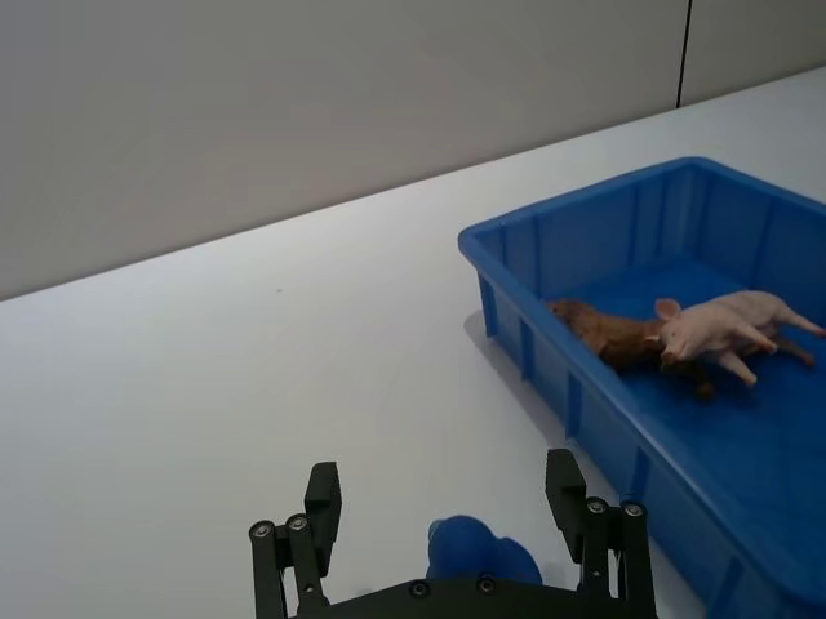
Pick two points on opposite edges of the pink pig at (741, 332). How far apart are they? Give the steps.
Actual size ~ 4.8 cm
Edge pixels: (737, 292), (747, 384)
Apparent size = sqrt((747 - 737)**2 + (384 - 292)**2) = 93 px
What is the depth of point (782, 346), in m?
0.269
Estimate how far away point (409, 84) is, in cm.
48.8
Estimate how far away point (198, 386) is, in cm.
32.1
